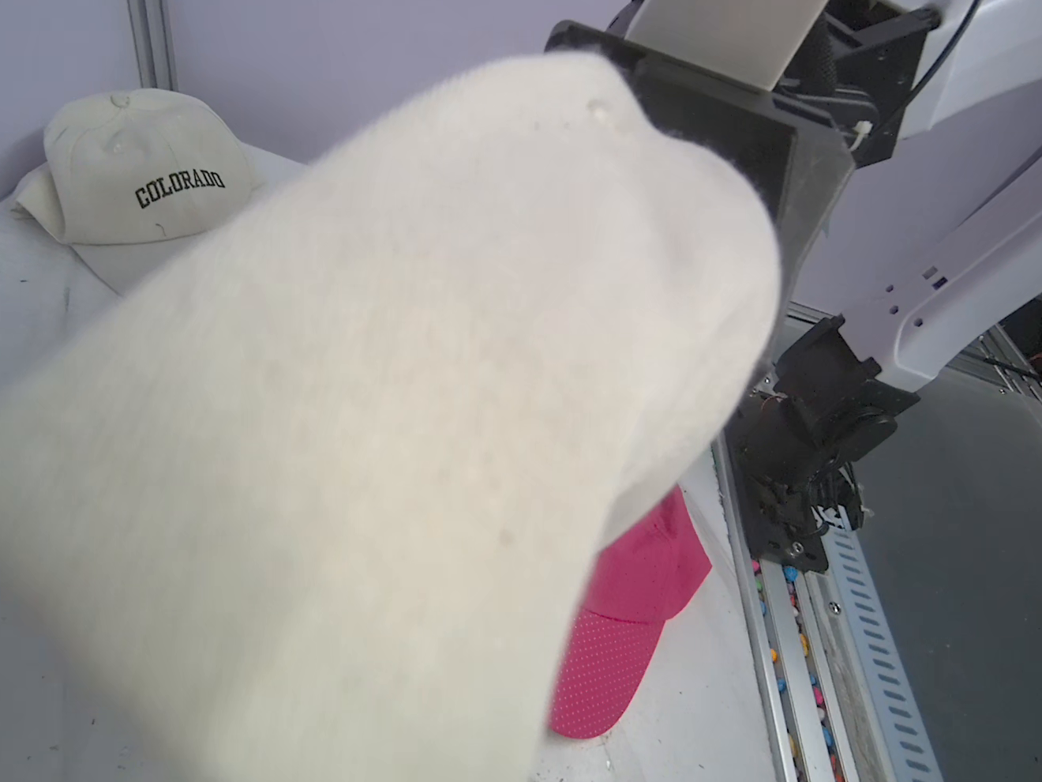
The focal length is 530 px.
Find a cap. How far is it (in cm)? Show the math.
Position in the image: (144, 178)
Edge pixels: (73, 247), (201, 101)
Size in pixels = √((201 - 73)² + (247 - 101)²) = 194 px
Physical size ≈ 17.6 cm
Depth = focal length × physical size / size in pixels = 530 × 17.6 / 194 = 48.1 cm
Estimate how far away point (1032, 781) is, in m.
0.40
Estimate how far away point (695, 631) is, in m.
0.40
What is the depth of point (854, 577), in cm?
47.8
